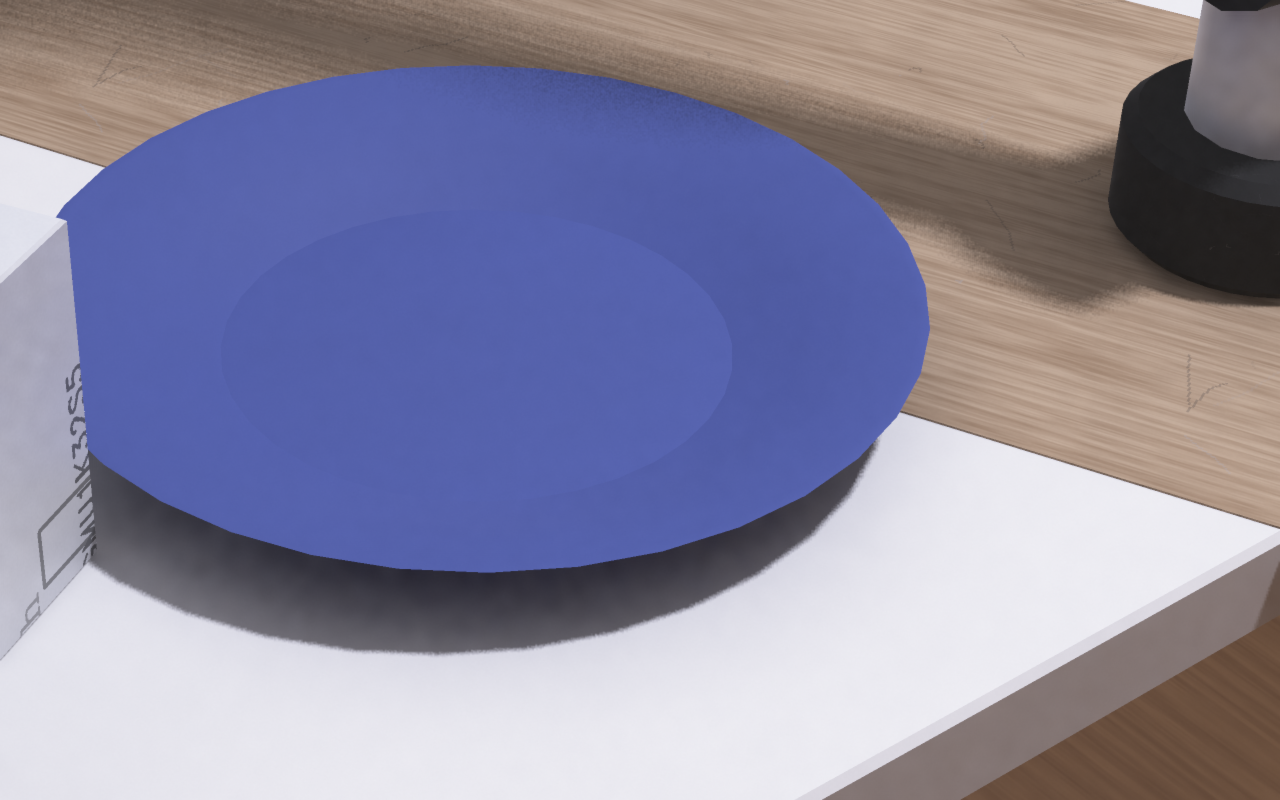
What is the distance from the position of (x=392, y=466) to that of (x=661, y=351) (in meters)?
0.083

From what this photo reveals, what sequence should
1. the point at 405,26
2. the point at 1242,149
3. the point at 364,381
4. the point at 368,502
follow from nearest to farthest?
the point at 368,502
the point at 364,381
the point at 1242,149
the point at 405,26

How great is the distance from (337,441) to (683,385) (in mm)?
89

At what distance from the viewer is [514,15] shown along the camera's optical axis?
88.3 cm

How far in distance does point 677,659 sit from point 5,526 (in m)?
0.150

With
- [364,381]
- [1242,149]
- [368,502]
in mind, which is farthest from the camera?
[1242,149]

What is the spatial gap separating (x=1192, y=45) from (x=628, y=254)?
0.220 m

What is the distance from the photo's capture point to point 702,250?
0.766m

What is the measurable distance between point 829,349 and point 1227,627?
0.119 meters

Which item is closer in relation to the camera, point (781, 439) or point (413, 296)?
point (781, 439)

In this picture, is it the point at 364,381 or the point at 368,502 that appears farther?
the point at 364,381

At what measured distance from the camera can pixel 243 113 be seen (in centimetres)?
78.7

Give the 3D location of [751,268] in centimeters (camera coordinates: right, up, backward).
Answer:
(2.9, 3.5, -75.6)

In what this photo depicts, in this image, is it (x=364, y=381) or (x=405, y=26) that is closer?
(x=364, y=381)

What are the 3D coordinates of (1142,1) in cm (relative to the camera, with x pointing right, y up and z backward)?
(15.9, 12.6, -90.8)

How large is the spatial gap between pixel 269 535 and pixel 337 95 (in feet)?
0.653

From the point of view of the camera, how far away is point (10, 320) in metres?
0.599

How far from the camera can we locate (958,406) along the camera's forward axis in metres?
0.724

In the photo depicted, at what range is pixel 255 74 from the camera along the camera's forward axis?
84.7cm

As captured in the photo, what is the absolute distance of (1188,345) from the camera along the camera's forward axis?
2.461 ft

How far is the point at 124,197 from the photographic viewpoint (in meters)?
0.753

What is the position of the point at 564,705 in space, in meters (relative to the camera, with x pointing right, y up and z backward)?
(-0.017, -0.067, -0.628)

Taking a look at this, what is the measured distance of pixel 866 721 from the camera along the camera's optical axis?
627mm
